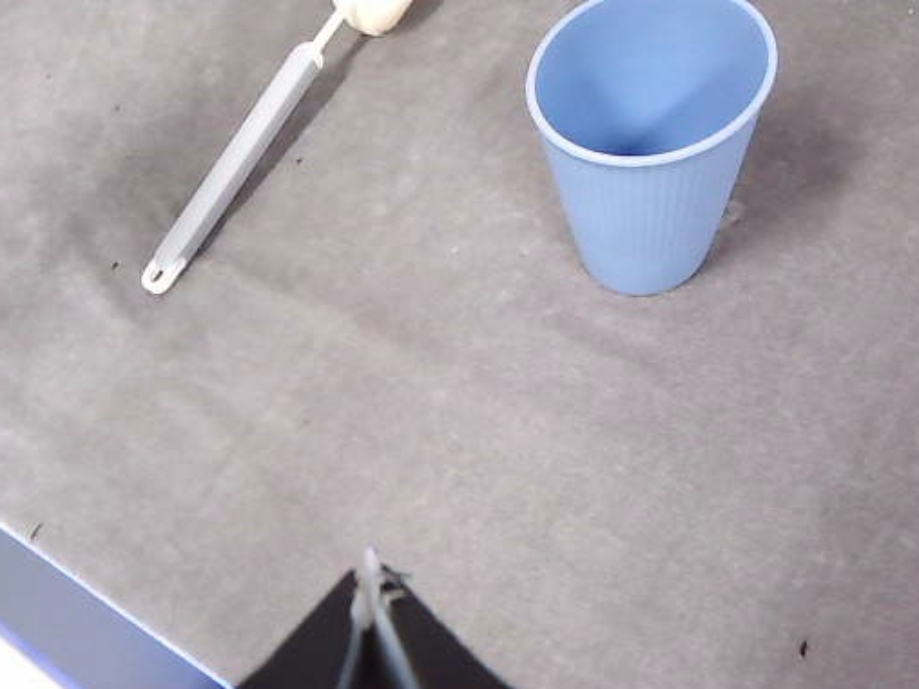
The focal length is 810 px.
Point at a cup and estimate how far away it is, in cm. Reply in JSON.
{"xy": [649, 135], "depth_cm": 34.7}
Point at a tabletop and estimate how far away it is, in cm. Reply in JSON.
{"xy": [504, 456], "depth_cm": 36.4}
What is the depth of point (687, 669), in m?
0.31
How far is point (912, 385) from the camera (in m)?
0.33
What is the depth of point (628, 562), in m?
0.33
